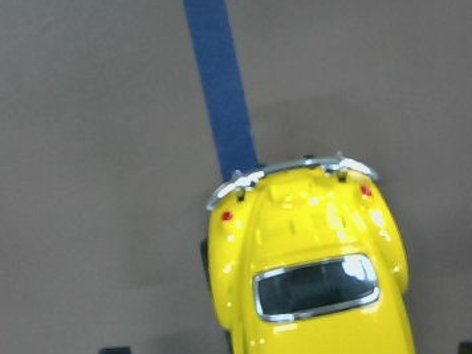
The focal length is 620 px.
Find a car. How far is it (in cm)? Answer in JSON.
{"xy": [304, 255], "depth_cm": 13.8}
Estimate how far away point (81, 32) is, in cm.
15.3
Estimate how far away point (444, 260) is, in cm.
16.6
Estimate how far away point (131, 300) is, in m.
0.166
